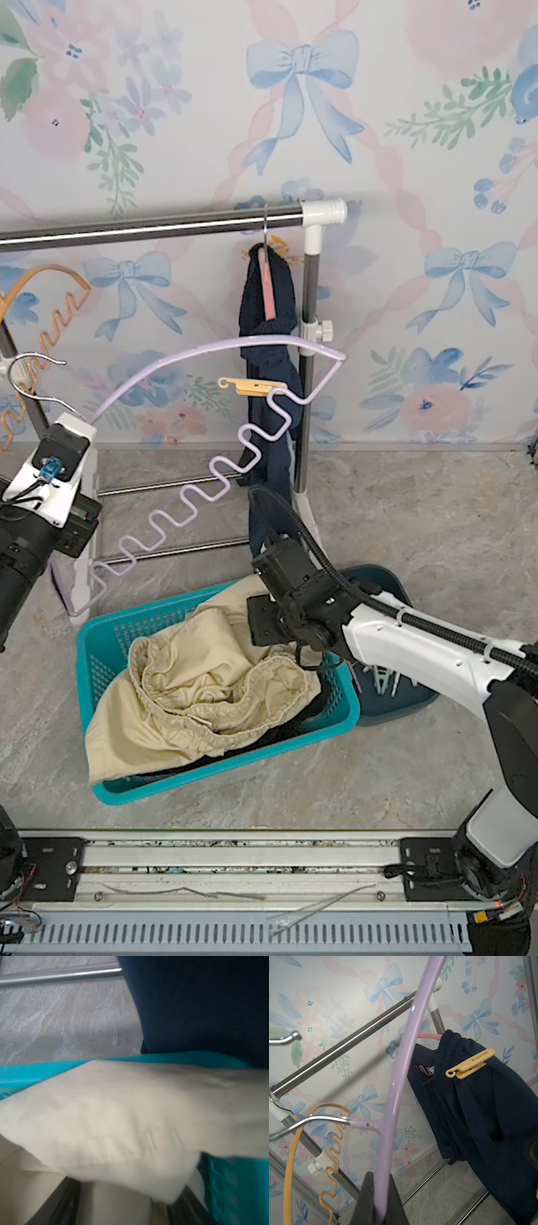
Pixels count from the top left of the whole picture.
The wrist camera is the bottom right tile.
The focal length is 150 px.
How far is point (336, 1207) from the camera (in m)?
0.71
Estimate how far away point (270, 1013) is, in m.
0.47
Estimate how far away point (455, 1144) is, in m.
0.53
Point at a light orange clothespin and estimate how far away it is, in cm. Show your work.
Pixel: (471, 1063)
Opposite edges: (449, 1077), (495, 1051)
Size in the image = √((495 − 449)² + (1077 − 1051)²) = 53 px
Real size ≈ 7.4 cm
Depth = focal length × real size / size in the image = 150 × 7.4 / 53 = 20.9 cm
